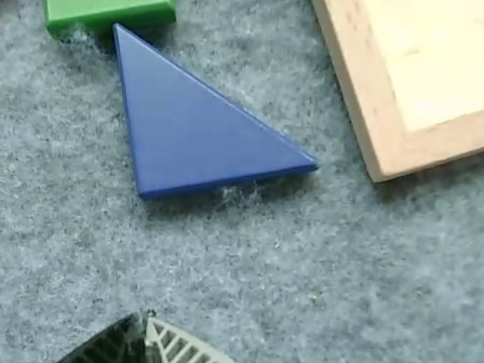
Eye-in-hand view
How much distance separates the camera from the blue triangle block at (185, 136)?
12.6 cm.
